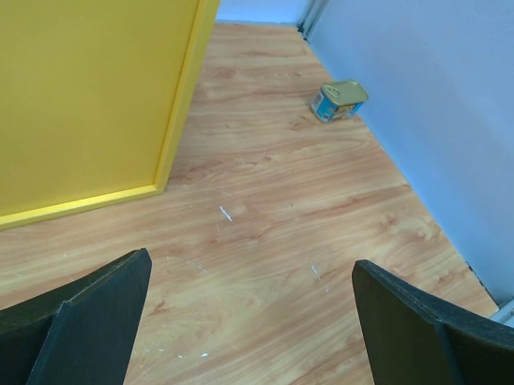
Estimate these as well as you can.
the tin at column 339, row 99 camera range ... 0.654 m.
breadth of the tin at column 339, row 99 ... 0.064 m.
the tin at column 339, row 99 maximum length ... 0.112 m.
